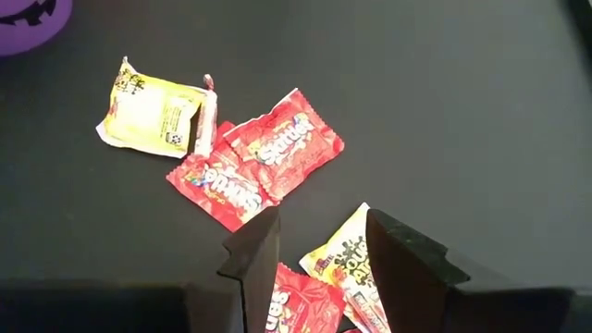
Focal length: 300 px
Suppose the camera were aimed squarely at the yellow packet at column 154, row 104. Which way, right or left, should it pan to center the red packet at column 287, row 139? -> right
From the camera's angle, does the red packet at column 287, row 139 head right if it's pushed away from the yellow packet at column 154, row 104? -> yes
